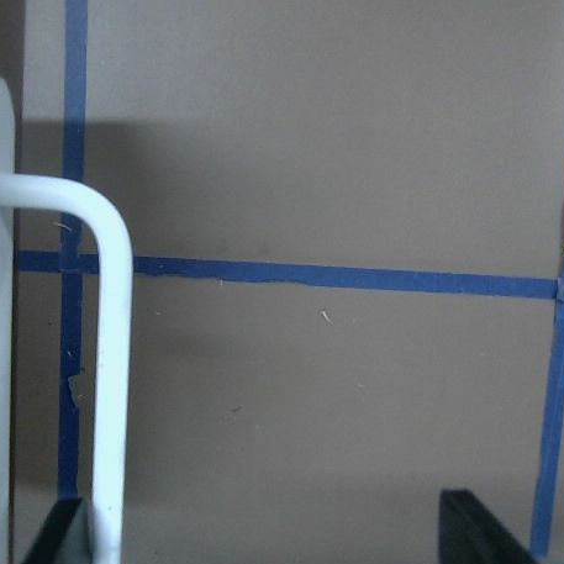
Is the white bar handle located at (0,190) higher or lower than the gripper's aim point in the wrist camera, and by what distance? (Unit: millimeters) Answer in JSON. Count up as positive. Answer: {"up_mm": 85}
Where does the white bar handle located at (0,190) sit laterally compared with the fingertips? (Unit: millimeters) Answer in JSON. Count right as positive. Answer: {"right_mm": -60}
